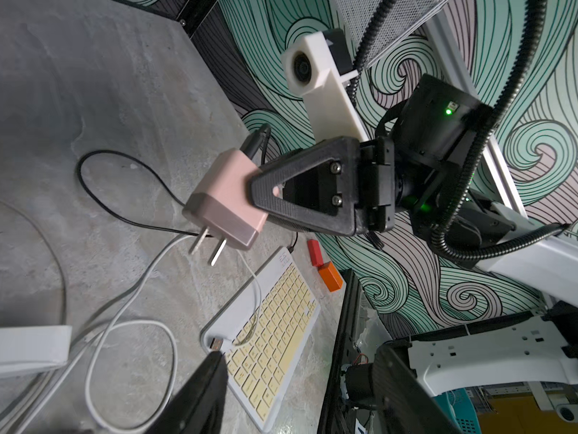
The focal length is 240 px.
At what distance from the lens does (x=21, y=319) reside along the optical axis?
0.655ft

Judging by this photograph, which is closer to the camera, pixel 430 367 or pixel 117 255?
pixel 117 255

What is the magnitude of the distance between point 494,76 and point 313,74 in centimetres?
48.7

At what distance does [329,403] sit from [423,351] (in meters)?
0.181

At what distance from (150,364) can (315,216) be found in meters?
0.224

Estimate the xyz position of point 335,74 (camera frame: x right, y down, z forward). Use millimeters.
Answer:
(36, -101, 186)

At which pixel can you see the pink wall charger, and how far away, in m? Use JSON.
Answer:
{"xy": [225, 202], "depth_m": 0.141}

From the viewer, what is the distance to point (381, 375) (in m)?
0.084

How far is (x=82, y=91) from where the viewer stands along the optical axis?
0.316 metres

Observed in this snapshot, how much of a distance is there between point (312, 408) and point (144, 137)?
0.461m

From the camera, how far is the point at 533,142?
0.465 meters

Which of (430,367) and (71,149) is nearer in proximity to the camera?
(71,149)

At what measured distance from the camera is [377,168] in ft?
0.578

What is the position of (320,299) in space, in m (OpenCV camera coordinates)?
(0.070, 0.170, 0.527)

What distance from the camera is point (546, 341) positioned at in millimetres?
301

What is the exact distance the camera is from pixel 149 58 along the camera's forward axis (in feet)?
1.403

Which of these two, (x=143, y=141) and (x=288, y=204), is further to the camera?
(x=143, y=141)

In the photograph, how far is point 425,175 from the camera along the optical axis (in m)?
0.232
